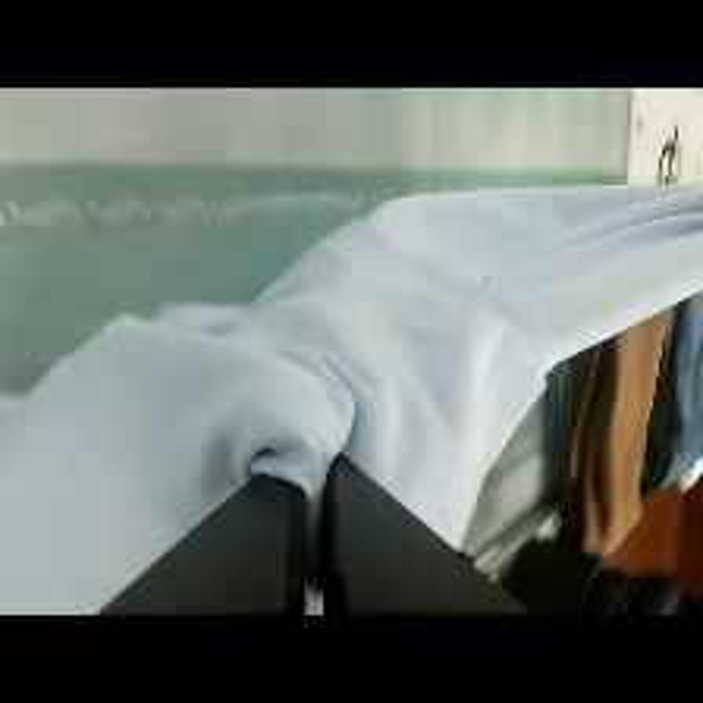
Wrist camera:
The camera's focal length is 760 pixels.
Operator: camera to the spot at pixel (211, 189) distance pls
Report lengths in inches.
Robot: Approx. 14.6 inches
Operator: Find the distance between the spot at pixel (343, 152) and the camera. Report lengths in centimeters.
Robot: Approx. 44.4 centimeters
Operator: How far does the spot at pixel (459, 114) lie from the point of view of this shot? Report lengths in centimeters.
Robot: Approx. 53.9 centimeters
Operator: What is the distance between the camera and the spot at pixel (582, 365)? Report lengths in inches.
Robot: Approx. 29.4 inches
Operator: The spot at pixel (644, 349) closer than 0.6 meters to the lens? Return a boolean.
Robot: False
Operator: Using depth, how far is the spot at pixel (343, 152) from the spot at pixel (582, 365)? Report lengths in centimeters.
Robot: Approx. 40.7 centimeters
